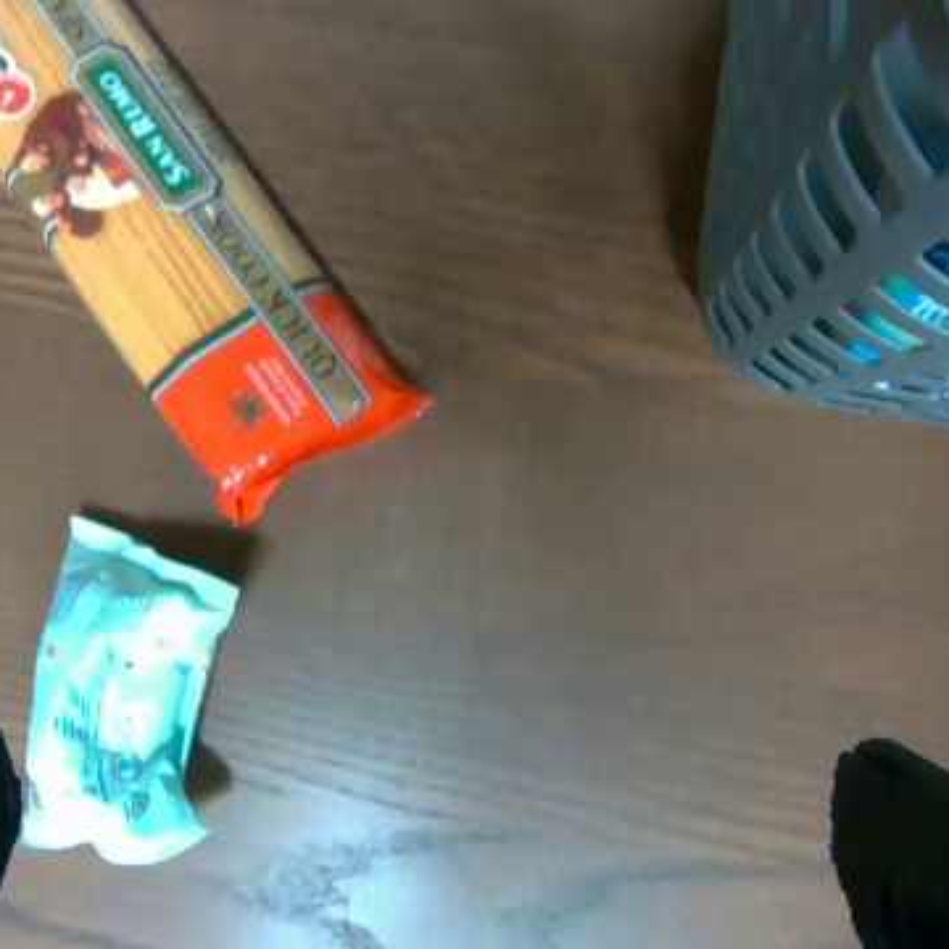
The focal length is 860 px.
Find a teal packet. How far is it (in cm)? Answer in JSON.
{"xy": [122, 691], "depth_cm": 31.2}
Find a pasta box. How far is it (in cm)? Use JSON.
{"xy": [143, 225], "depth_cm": 33.1}
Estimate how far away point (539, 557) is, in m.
0.35
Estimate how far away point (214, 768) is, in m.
0.34
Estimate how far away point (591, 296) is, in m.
0.36
